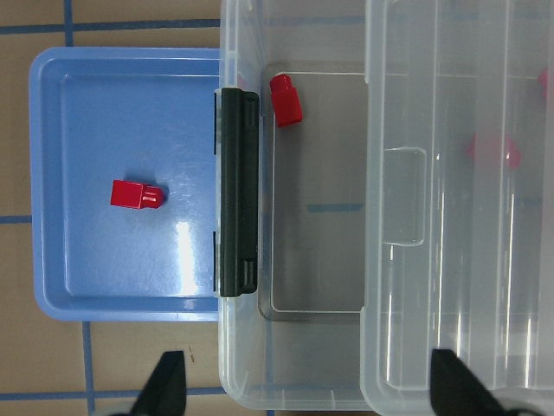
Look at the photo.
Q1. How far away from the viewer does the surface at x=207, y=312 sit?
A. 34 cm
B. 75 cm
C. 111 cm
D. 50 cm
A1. D.

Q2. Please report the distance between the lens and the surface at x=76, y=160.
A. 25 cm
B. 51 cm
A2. B.

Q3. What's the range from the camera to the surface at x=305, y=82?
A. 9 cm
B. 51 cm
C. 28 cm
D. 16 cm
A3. B.

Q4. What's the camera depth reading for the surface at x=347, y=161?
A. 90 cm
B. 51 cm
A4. B.

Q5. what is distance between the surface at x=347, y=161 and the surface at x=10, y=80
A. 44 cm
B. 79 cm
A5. A.

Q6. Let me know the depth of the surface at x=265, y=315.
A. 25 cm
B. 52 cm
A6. B.

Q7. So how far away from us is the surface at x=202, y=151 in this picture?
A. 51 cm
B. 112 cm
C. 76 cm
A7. A.

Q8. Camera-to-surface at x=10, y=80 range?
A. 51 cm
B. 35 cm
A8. A.

